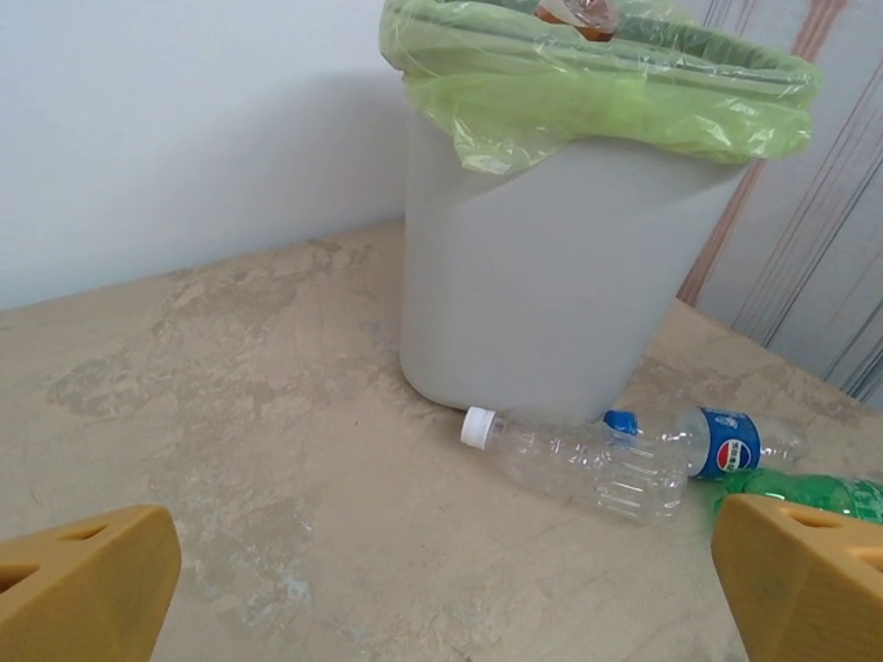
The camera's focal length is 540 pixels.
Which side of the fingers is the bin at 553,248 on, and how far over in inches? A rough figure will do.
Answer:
3 inches to the right.
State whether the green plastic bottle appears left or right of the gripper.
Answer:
Right.
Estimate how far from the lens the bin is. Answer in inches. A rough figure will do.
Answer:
13 inches.
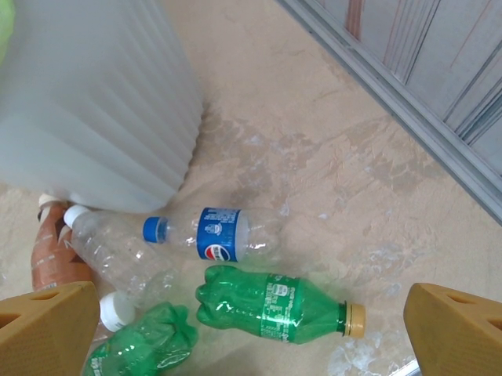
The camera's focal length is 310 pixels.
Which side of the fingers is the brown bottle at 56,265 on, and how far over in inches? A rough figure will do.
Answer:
9 inches to the left.
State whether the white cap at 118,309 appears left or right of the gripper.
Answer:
Left.
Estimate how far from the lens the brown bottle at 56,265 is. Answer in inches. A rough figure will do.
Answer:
14 inches.
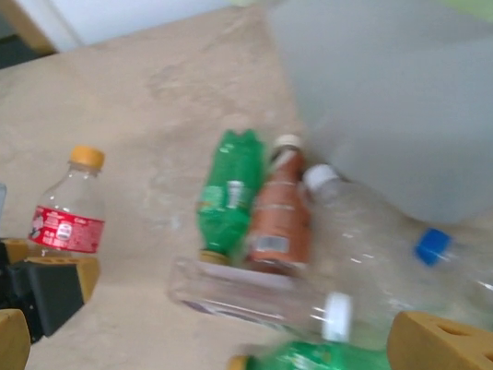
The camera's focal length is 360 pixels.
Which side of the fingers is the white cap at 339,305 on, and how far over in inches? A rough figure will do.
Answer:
4 inches to the right.
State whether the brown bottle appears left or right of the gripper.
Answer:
Right.
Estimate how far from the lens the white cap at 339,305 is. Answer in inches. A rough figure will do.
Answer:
11 inches.
